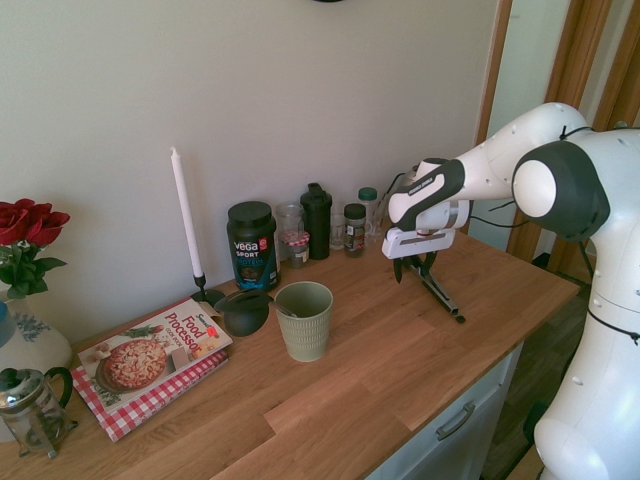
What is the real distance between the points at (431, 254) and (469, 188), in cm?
41.5
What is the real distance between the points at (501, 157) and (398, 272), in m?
0.512
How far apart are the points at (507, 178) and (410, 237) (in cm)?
40.3
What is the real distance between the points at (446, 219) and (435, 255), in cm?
24.6
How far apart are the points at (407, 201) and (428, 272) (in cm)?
35.5
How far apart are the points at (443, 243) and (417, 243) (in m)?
0.083
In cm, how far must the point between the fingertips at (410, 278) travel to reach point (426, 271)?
4.8
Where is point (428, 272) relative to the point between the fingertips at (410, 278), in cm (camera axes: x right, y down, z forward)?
4.8, -1.7, -0.6
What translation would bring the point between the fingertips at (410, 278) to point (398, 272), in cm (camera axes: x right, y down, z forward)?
-4.3, -2.1, -4.7
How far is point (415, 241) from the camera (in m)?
1.001
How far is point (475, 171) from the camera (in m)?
0.646
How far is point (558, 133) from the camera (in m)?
0.515
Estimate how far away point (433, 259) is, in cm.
106.7
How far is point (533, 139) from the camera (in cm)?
53.0
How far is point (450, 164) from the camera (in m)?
0.678
